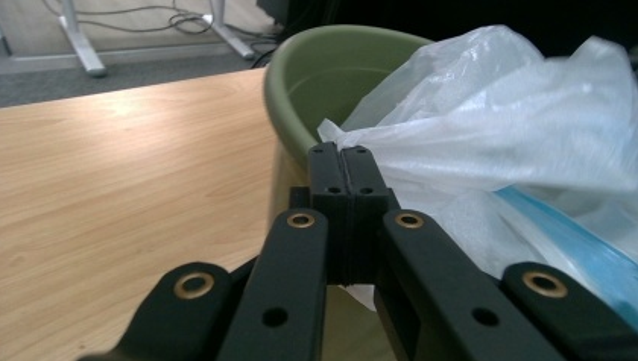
Judging from the image, how far is point (383, 41) from the basin at pixel (315, 82)?
(A) 184 mm (B) 131 mm (C) 66 mm (D) 93 mm
(C) 66 mm
Judging from the image, how far is point (22, 79) from point (198, 23)?
(A) 977 mm (B) 494 mm (C) 1933 mm (D) 3823 mm
(A) 977 mm
Judging from the image, how far is point (263, 234) from point (46, 79)?
(A) 695 mm (B) 1473 mm
(B) 1473 mm
